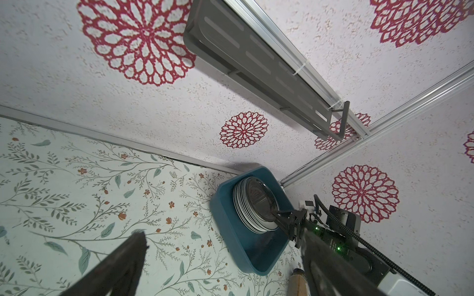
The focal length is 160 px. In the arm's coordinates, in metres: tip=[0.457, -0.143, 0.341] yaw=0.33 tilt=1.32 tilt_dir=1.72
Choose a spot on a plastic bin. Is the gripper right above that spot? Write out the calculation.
Plastic bin: pixel (222, 214)
Going straight down, the gripper lands: below the image
Offset right in the image ≈ 0.198 m
Offset up in the image ≈ 0.171 m
Image right, in the arm's axes = (cos(yaw), sin(yaw)) = (cos(0.33), sin(0.33)) = (0.946, 0.324)
Image up, in the arm's axes = (-sin(yaw), cos(yaw)) = (-0.324, 0.946)
Move = offset right * image right + offset up * image up = 0.198 * (0.946, 0.324) + 0.171 * (-0.324, 0.946) = (0.132, 0.226) m
Target = tip + move = (0.457, -0.143) + (0.132, 0.226) = (0.589, 0.083) m
Length of the move = sqrt(0.132^2 + 0.226^2) = 0.262 m
Lined up (within 0.02 m)? 0.262 >= 0.02, so no
